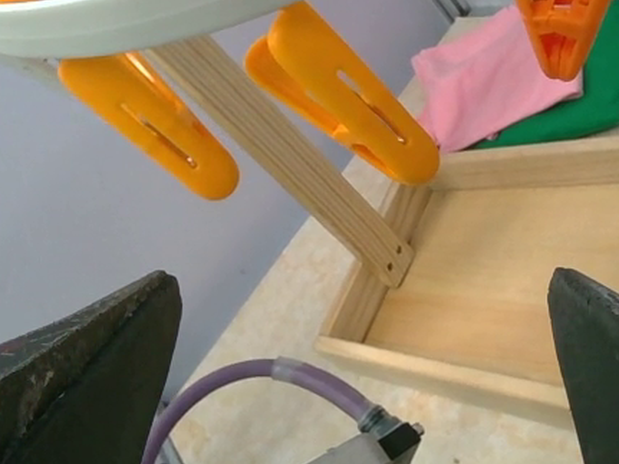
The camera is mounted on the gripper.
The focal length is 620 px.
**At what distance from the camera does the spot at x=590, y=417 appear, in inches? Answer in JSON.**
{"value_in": 4.6}

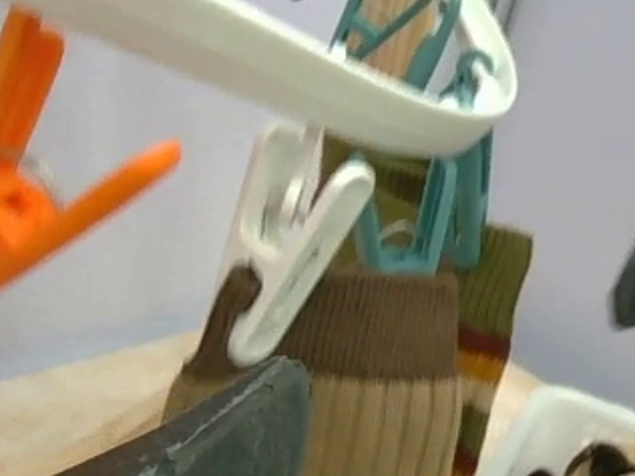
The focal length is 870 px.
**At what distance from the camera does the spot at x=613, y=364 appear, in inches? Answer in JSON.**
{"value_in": 35.5}

